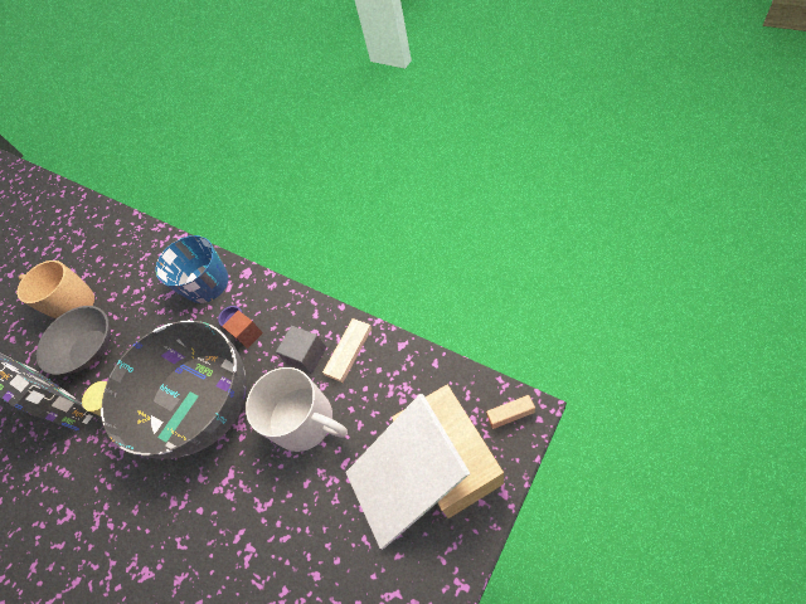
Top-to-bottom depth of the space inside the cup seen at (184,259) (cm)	6
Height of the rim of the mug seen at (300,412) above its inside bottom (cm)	6
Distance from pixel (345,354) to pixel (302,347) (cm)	6
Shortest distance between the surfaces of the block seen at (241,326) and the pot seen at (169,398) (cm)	1
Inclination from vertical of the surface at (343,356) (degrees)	89
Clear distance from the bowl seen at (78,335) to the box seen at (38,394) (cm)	1
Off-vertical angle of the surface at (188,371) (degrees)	90
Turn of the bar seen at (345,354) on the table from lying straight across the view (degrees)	65
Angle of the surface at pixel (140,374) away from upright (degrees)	16
